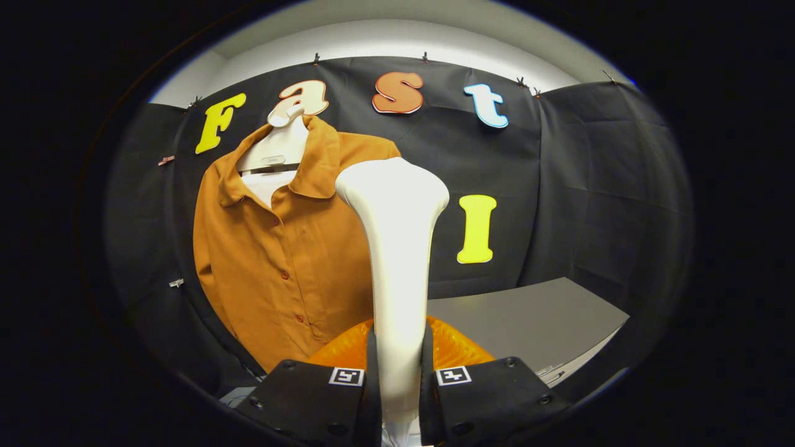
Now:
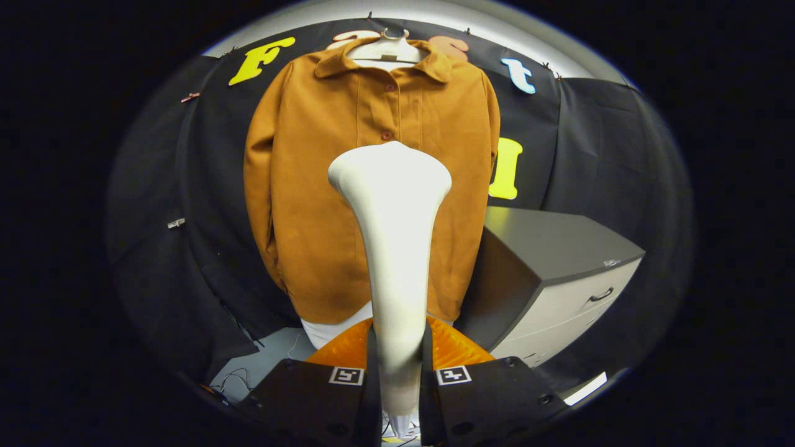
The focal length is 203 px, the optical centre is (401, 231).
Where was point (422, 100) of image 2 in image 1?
[306, 226]
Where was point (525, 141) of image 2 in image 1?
[500, 191]
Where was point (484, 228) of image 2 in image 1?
hidden
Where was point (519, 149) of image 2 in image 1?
[492, 203]
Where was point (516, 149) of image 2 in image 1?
[488, 204]
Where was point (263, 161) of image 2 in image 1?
[209, 282]
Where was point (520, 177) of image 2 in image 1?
[496, 236]
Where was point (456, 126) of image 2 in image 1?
[345, 251]
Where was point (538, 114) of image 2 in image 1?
[514, 151]
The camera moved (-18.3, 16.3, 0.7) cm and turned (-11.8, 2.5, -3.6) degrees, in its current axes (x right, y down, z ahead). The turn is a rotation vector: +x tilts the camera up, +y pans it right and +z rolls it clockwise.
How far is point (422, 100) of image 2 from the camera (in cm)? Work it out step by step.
Same point in image 1: (306, 226)
Lens distortion: too large to triangulate
Depth ≈ 25.6 cm
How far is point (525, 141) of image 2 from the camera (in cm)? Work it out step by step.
Same point in image 1: (500, 191)
Lens distortion: too large to triangulate
Depth ≈ 72.6 cm
